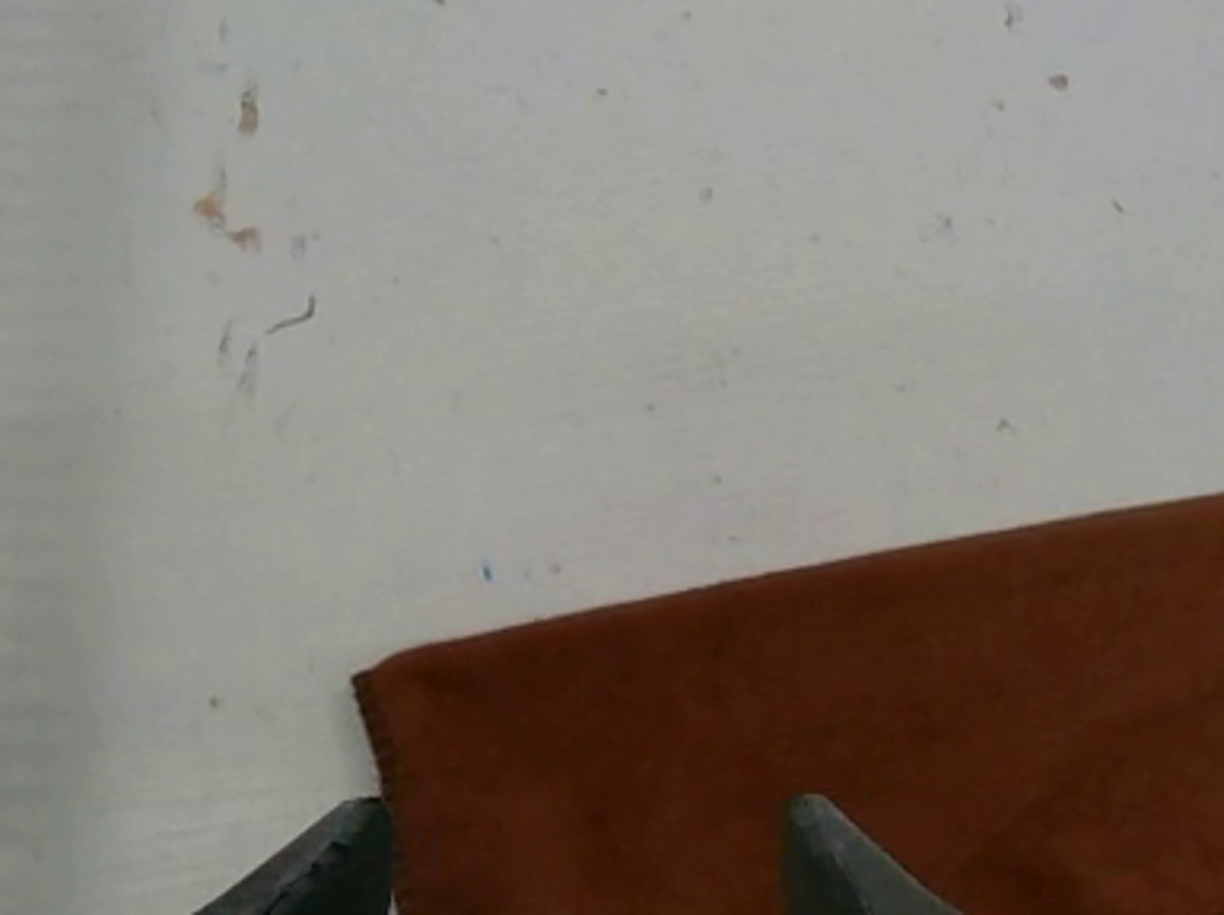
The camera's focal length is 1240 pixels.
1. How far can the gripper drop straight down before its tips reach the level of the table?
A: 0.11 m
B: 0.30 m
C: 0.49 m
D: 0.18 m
D
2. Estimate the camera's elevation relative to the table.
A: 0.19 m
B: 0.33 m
B
